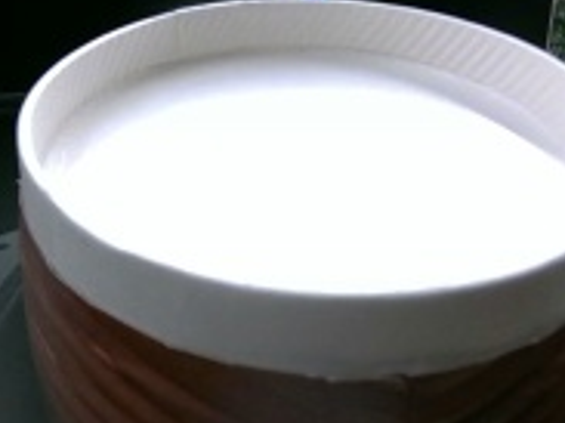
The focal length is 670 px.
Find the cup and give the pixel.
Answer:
[322, 319]

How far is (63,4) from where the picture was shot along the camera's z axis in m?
1.216

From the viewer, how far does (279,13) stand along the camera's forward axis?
99 mm

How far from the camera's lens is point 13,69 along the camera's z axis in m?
1.192

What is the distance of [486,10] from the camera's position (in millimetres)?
1381
